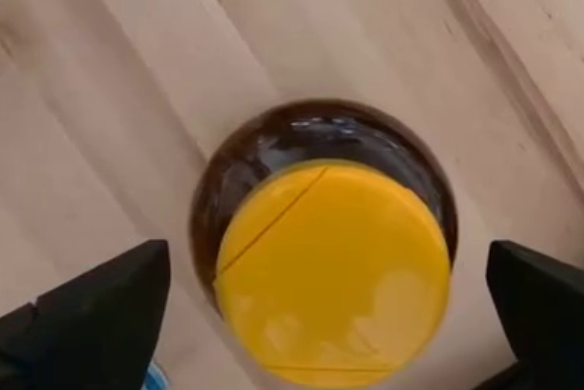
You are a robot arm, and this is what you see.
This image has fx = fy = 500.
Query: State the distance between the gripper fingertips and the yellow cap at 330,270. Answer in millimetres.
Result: The gap is 10 millimetres.
